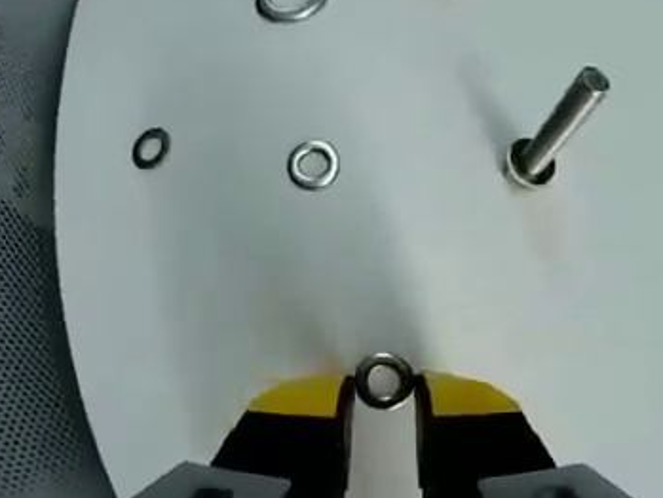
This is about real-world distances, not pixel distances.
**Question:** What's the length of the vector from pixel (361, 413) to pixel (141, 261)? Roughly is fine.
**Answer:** 10 cm

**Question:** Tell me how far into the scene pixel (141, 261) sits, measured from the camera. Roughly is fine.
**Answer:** 15 cm

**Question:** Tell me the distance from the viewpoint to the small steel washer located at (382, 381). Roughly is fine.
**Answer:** 13 cm

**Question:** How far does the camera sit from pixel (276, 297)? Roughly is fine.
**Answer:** 14 cm

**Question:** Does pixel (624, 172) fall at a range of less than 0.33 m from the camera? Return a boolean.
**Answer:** true

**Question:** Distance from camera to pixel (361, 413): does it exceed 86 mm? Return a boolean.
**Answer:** true

